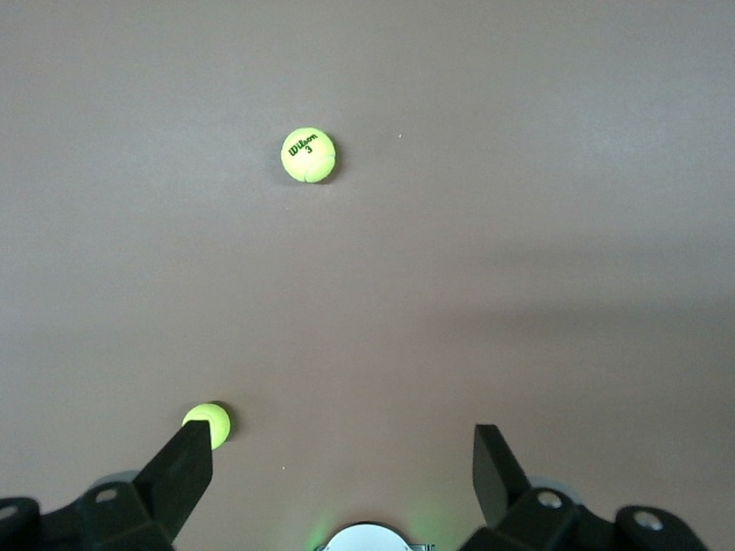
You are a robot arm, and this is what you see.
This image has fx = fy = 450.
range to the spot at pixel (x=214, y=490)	71.2 centimeters
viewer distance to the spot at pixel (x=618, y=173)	59.7 centimeters
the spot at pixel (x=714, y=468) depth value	66.7 centimeters
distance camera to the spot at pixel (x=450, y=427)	67.4 centimeters
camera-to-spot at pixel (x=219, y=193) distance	62.2 centimeters
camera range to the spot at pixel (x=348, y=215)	62.0 centimeters
